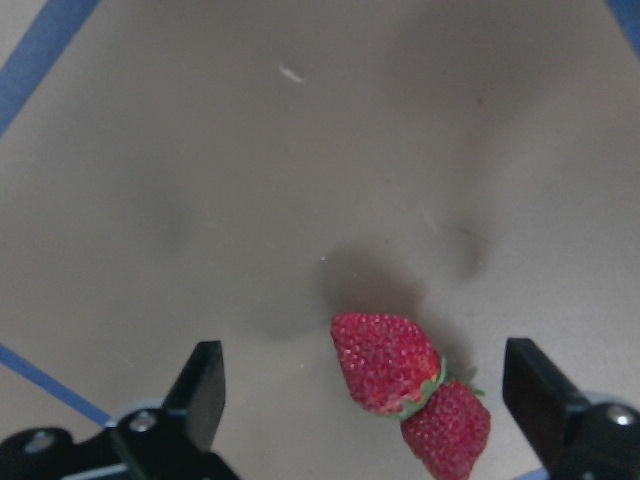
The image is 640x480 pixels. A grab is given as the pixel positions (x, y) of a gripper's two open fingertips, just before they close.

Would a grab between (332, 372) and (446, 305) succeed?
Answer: Yes

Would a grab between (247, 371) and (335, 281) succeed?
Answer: No

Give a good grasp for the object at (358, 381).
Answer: [[340, 382], [430, 297]]

